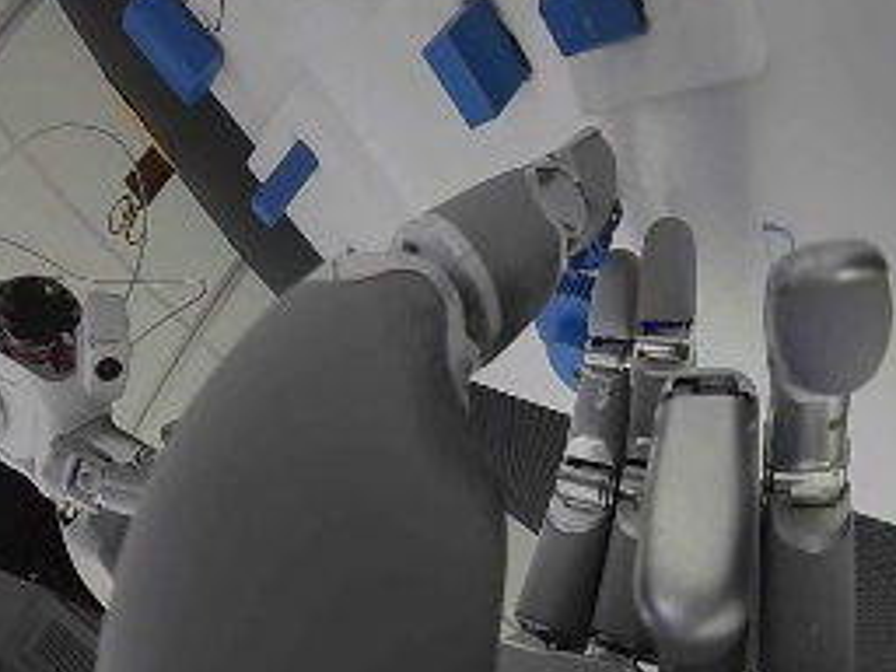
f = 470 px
To fit around the blue block at pixel [474, 57], the fingers should spread 20 millimeters.
